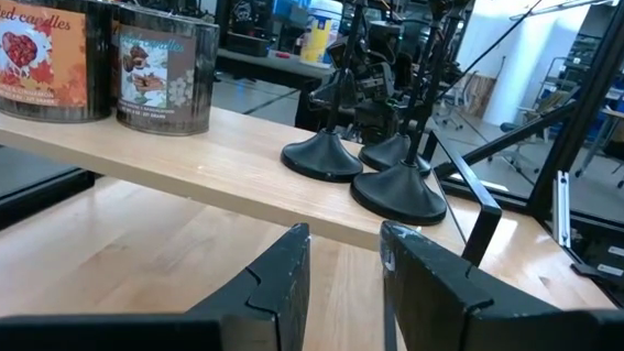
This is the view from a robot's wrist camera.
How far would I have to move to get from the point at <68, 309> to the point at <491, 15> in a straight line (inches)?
216.2 inches
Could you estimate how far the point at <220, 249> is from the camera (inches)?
15.8 inches
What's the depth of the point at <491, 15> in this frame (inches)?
182.1 inches
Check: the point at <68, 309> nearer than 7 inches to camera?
no
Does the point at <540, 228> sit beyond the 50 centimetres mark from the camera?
yes
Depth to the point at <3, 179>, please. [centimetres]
39.5 centimetres
